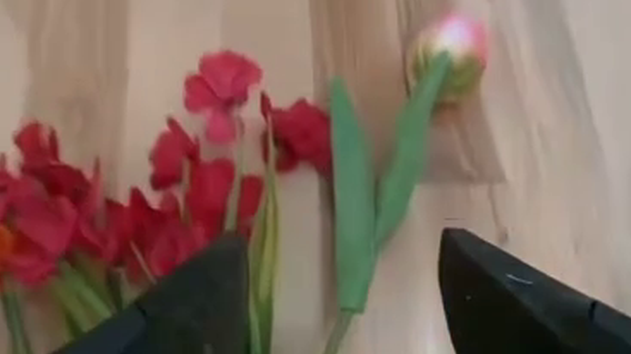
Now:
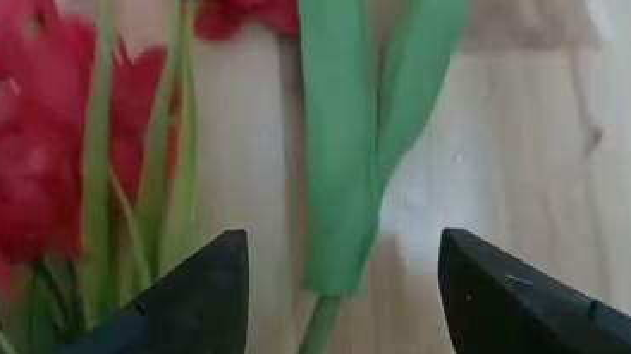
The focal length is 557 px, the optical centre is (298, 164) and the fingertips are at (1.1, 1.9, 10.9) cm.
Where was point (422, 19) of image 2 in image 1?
[401, 165]
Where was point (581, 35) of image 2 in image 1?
[495, 176]
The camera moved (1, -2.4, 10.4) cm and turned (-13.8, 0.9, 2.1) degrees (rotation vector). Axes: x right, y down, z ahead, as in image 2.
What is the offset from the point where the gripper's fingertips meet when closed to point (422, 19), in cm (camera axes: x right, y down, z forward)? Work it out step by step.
Same point in image 1: (401, 165)
Lens distortion: small
With the camera's turn undone = (401, 165) rotated by (13.8, -0.9, -2.1) degrees = (392, 25)
Parallax in x = 392 - 422 = -30 px
Pixels from centre = 392 - 298 = 94 px
Depth = (focal length * move right - pixels from centre * move ahead) / parallax = (557 * 1 - 94 * 10.4) / (-30) = (557 - 977.6) / (-30) = -420.6 / (-30) = 14.0 cm
Right of the camera = (x - centre x) * depth / focal length = (422 - 298) * 14.0 / 557 = 3.1 cm
Down from the camera = (y - centre y) * depth / focal length = (19 - 164) * 14.0 / 557 = -3.6 cm
From the fingertips = (right, down, depth) - fingertips = (3.1, -3.6, 14.0) - (1.1, 1.9, 10.9) = (2.0, -5.5, 3.1) cm
Between the fingers? no
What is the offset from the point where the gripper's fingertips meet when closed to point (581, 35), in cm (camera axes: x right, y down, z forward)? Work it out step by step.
Same point in image 1: (495, 176)
Lens distortion: small
With the camera's turn undone = (495, 176) rotated by (13.8, -0.9, -2.1) degrees = (488, 33)
Parallax in x = 488 - 581 = -93 px
Pixels from centre = 488 - 298 = 190 px
Depth = (focal length * move right - pixels from centre * move ahead) / parallax = (557 * 1 - 190 * 10.4) / (-93) = (557 - 1976) / (-93) = -1419 / (-93) = 15.3 cm
Right of the camera = (x - centre x) * depth / focal length = (581 - 298) * 15.3 / 557 = 7.8 cm
Down from the camera = (y - centre y) * depth / focal length = (35 - 164) * 15.3 / 557 = -3.5 cm
From the fingertips = (right, down, depth) - fingertips = (7.8, -3.5, 15.3) - (1.1, 1.9, 10.9) = (6.7, -5.4, 4.4) cm
Between the fingers? no
